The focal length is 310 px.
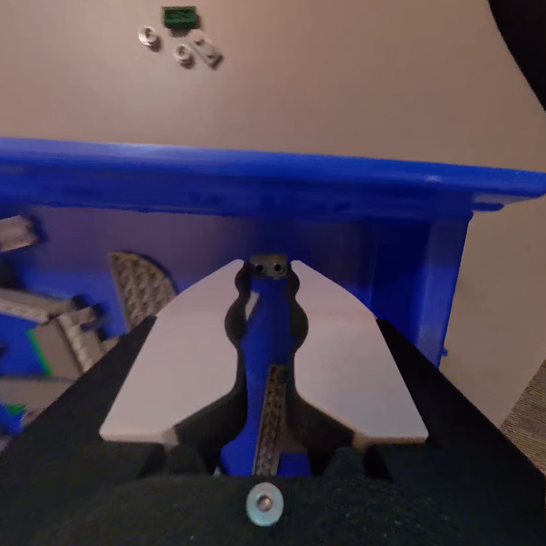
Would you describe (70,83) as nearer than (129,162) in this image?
No

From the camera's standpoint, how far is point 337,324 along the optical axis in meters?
0.092

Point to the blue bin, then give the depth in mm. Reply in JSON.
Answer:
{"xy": [260, 176], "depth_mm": 74}

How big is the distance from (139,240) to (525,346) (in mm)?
233

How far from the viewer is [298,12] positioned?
15.6cm

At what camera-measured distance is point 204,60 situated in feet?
0.524

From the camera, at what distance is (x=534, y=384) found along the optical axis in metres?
0.966

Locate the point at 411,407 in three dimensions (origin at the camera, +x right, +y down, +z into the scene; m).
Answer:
(0.030, 0.030, 0.068)

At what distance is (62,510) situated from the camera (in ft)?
0.160

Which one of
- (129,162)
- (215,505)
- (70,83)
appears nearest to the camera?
(215,505)

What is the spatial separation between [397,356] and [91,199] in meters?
0.121

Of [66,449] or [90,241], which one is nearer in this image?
[66,449]

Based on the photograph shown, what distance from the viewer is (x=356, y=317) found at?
0.312 feet

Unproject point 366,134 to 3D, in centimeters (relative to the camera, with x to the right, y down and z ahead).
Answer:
(4.8, -7.1, 16.6)

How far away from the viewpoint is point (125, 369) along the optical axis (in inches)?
2.94

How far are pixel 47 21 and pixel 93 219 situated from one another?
3.72 inches

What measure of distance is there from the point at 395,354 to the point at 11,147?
0.337 ft

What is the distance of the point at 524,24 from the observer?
0.489 ft
